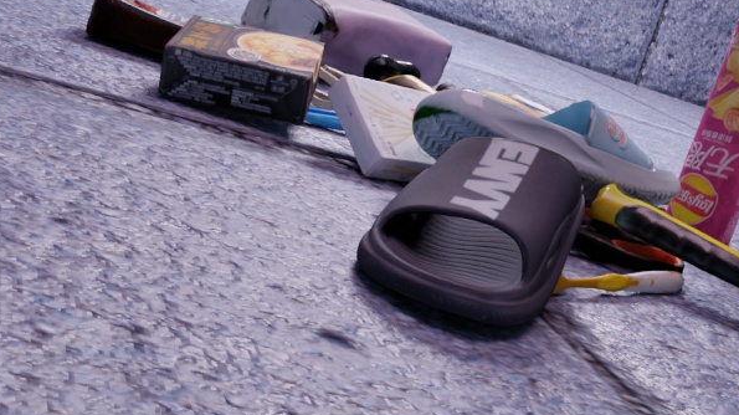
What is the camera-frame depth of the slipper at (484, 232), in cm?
69.1
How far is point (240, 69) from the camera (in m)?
0.898
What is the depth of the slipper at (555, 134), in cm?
90.9
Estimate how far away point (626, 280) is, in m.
0.762
